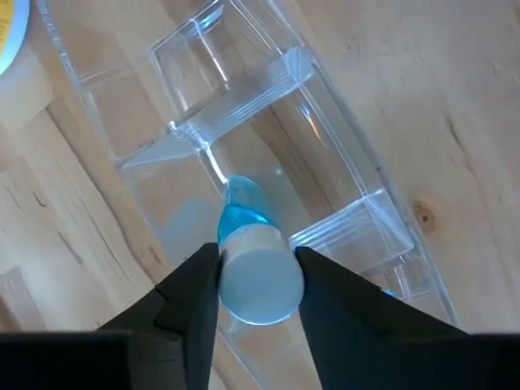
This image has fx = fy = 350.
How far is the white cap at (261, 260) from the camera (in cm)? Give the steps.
True size ≈ 2.8 cm
Edge pixels: (261, 224), (261, 324)
Apparent size = 324 − 224 = 100 px
Depth = focal length × true size ÷ apparent size = 350 × 2.8 ÷ 100 = 9.8 cm
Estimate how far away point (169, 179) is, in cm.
19.0
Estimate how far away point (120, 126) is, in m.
0.190
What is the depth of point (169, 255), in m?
0.199
